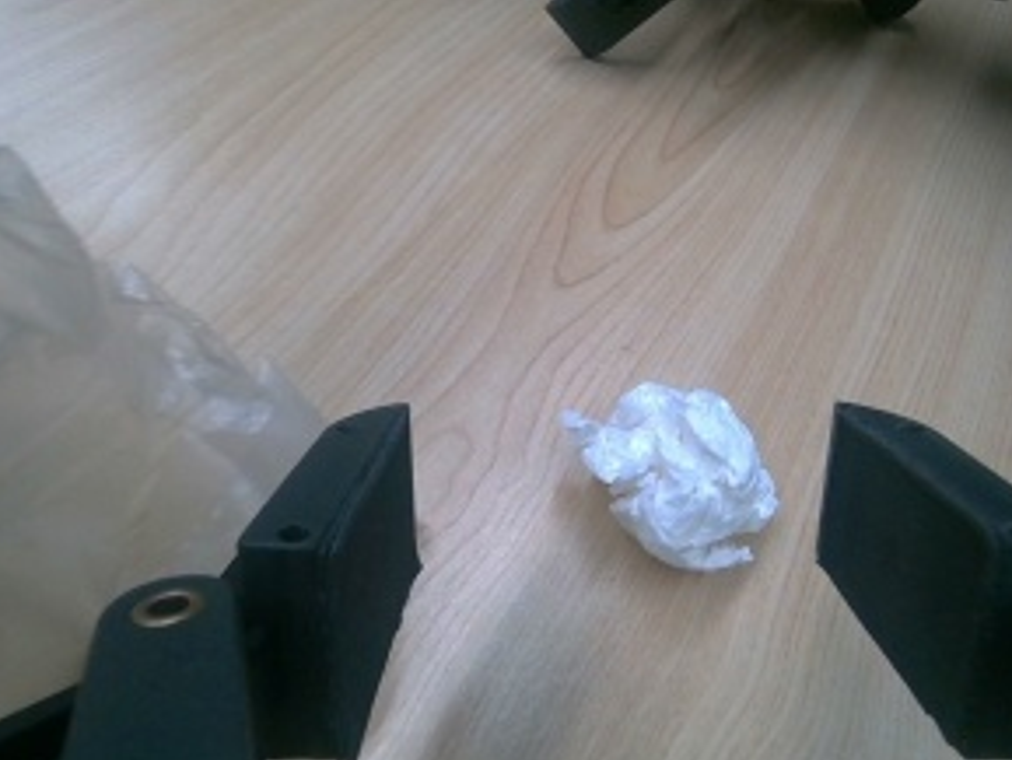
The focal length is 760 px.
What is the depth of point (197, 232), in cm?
20.6
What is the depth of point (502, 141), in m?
0.24
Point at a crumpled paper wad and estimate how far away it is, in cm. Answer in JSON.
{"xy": [677, 471], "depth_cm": 14.3}
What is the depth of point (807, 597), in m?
0.16
